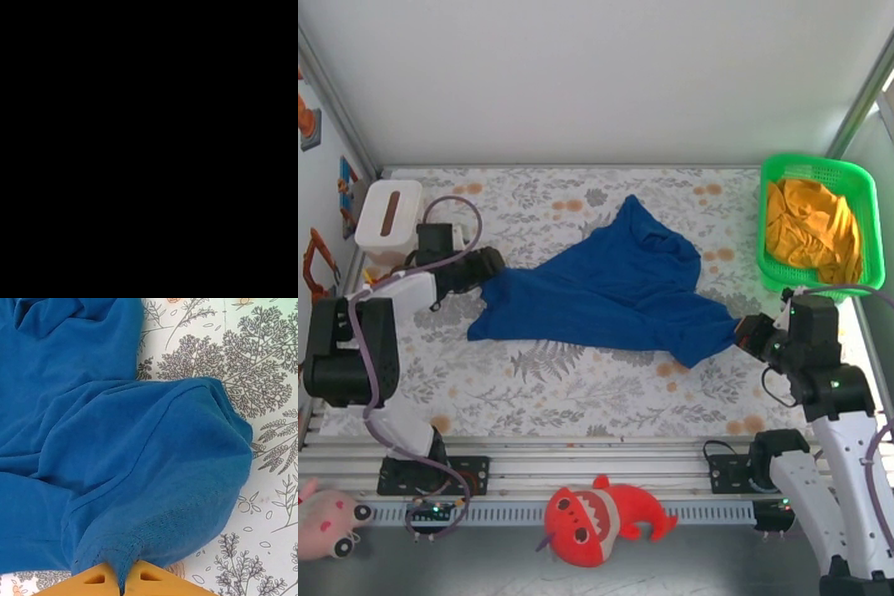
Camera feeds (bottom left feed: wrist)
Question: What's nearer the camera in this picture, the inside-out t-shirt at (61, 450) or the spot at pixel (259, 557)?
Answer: The spot at pixel (259, 557).

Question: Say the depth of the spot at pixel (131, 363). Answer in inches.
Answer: 12.1 inches.

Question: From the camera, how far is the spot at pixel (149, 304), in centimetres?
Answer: 32.6 centimetres.

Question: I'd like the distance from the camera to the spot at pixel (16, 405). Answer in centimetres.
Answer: 38.1 centimetres.

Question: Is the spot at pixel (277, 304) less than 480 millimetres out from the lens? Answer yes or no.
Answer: Yes.

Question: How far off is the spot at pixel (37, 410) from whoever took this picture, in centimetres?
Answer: 35.6 centimetres.

